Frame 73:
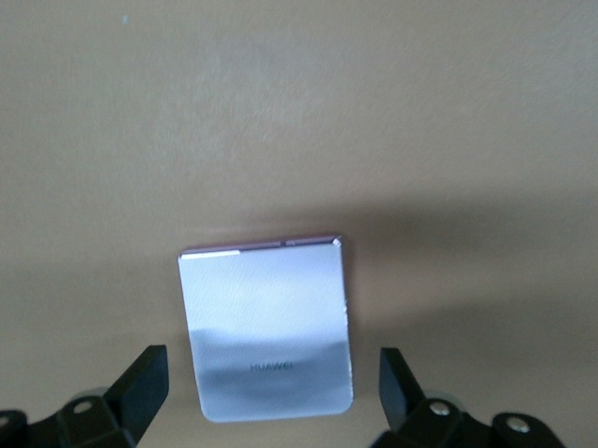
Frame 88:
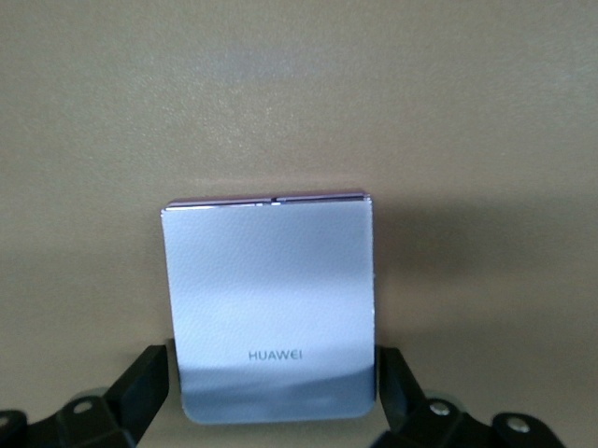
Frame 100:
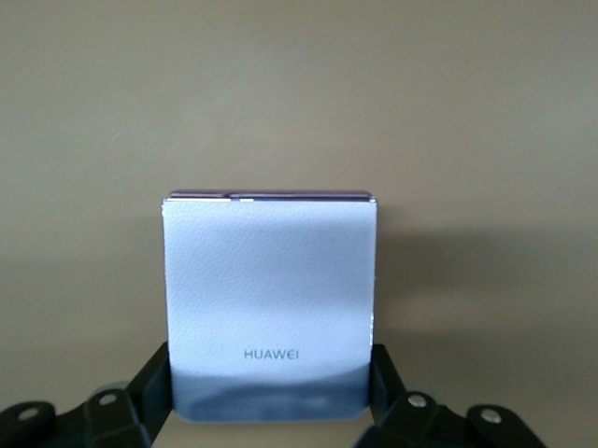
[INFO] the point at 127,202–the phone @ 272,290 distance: 11 centimetres
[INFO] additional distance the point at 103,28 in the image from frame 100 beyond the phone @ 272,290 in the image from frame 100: 5 centimetres
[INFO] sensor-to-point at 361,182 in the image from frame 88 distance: 14 centimetres
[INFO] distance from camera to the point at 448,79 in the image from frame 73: 16 centimetres
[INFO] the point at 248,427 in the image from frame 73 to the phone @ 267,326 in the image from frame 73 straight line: 7 centimetres
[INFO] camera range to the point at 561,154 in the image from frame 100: 17 centimetres
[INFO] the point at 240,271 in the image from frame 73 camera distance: 16 centimetres
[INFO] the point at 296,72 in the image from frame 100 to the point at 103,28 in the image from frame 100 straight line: 10 centimetres
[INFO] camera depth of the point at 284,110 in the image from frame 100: 18 centimetres
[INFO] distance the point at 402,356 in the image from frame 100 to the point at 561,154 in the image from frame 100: 13 centimetres
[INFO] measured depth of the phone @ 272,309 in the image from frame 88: 13 centimetres
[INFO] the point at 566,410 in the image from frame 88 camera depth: 15 centimetres
